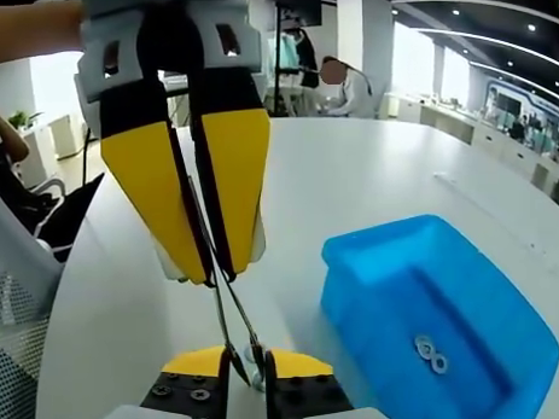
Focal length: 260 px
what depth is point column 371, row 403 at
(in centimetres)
Depth: 10.8 cm.
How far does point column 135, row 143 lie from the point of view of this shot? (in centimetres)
I'd estimate 6.2 cm.
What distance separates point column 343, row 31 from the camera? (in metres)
3.415 m, roughly.
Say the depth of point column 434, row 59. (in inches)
Roughly 151.2 in.
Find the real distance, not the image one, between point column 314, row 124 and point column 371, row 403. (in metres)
Roughly 0.658 m in a straight line.
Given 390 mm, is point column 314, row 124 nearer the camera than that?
no
